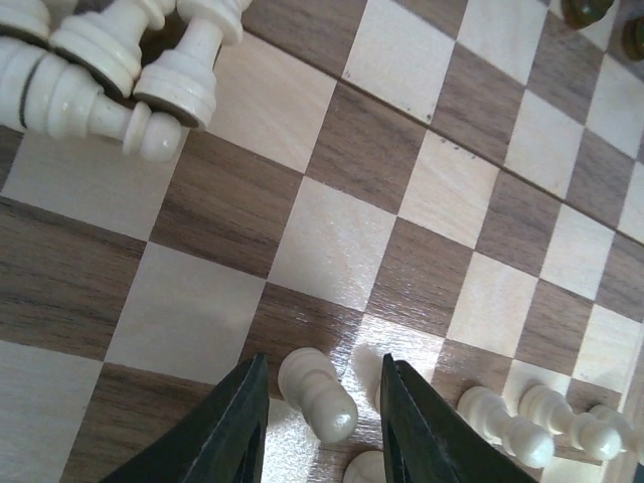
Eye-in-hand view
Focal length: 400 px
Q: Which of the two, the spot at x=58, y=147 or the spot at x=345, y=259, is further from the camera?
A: spot at x=345, y=259
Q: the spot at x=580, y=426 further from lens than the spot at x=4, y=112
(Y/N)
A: Y.
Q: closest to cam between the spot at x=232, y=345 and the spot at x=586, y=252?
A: spot at x=232, y=345
